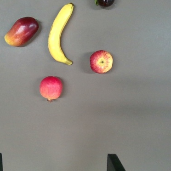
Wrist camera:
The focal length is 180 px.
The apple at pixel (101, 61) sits 435 mm from the gripper's fingertips.
